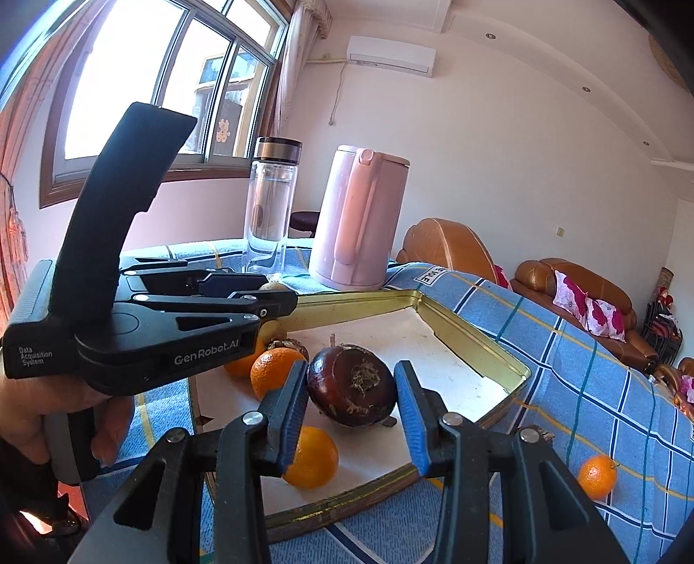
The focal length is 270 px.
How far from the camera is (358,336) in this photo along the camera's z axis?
0.301 metres

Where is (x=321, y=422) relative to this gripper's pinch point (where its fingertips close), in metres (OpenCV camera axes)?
(-0.023, 0.057, 0.056)

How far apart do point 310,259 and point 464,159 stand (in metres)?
2.277

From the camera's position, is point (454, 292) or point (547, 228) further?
point (547, 228)

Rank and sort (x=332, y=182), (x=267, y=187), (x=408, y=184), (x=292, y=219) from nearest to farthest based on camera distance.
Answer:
(x=267, y=187) < (x=332, y=182) < (x=292, y=219) < (x=408, y=184)

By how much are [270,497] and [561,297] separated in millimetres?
2485

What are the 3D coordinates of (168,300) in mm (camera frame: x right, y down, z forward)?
(-83, 1, 101)

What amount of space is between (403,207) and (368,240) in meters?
2.129

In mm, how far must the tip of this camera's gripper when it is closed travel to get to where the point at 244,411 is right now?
105

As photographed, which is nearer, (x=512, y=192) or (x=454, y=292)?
(x=454, y=292)

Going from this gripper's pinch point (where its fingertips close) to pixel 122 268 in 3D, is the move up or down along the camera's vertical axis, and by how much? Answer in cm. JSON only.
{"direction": "up", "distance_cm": 5.4}

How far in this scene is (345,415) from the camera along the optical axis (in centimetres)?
9.6

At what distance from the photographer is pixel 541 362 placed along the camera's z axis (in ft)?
0.931

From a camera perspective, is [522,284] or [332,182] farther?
[522,284]

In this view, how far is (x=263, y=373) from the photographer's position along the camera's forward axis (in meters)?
0.174

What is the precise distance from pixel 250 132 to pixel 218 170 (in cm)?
67.2

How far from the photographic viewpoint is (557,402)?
0.230 meters

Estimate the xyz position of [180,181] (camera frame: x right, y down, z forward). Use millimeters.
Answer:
(-902, -621, 1102)

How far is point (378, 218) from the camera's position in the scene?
385 millimetres

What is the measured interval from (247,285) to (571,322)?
2222mm

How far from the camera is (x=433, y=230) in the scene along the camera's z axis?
1.430 metres

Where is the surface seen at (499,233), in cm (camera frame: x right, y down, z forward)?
(145.6, -63.7, 224.6)

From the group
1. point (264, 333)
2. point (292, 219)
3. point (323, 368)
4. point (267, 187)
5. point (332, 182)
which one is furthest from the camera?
point (292, 219)

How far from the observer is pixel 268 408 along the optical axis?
0.083 meters

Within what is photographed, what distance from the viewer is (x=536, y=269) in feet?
6.723

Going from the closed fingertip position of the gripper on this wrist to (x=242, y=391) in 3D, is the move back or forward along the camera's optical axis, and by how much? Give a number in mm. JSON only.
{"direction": "forward", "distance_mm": 64}

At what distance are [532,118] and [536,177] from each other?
63.1 cm
